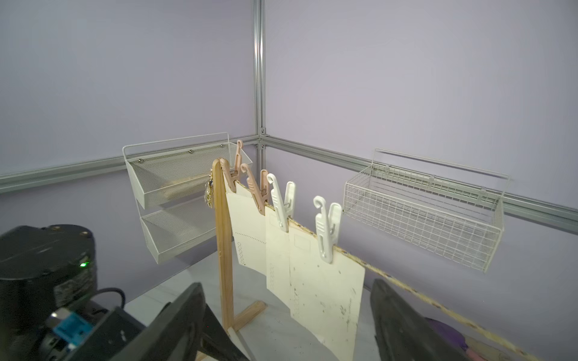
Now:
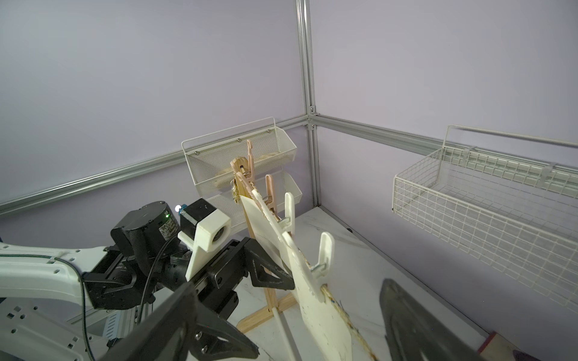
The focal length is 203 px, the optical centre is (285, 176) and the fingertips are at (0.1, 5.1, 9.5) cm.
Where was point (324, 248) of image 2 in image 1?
[331, 213]
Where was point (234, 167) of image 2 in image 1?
[214, 168]
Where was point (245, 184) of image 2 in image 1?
[228, 184]
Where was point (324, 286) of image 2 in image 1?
[334, 245]
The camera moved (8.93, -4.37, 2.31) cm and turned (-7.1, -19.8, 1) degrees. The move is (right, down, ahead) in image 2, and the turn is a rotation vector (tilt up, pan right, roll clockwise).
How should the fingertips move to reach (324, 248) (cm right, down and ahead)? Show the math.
Same point in image 1: (331, 213)
Lens distortion: small
Corrected for the turn = (331, 213) rotated by (7.1, 19.8, -1) degrees = (414, 189)
Shift in x = 414 − 324 = 90 px
Pixels from centre = 414 − 285 = 129 px
Depth = (focal length × move right − pixels from centre × move ahead) / shift = (203 × 8.93 − 129 × 2.31) / 90 = (1812.79 − 297.99) / 90 = 1514.8 / 90 = 16.8 cm
Right of the camera ≈ 3.3 cm
Down from the camera ≈ 5.5 cm
Offset = (right, down, depth) − fingertips = (3.3, 5.5, 16.8) − (0.1, 5.1, 9.5) = (3.2, 0.4, 7.3) cm
Would closing now pinch that exact spot? no
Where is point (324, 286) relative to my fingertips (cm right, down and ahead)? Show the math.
Same point in image 1: (334, 245)
Lens distortion: small
Corrected for the turn = (334, 245) rotated by (7.1, 19.8, -1) degrees = (416, 225)
Shift in x = 416 − 324 = 92 px
Pixels from centre = 416 − 285 = 131 px
Depth = (focal length × move right − pixels from centre × move ahead) / shift = (203 × 8.93 − 131 × 2.31) / 92 = (1812.79 − 302.61) / 92 = 1510.18 / 92 = 16.4 cm
Right of the camera ≈ 3.1 cm
Down from the camera ≈ 8.3 cm
Offset = (right, down, depth) − fingertips = (3.1, 8.3, 16.4) − (0.1, 5.1, 9.5) = (3.0, 3.2, 6.9) cm
Would closing now pinch that exact spot? no
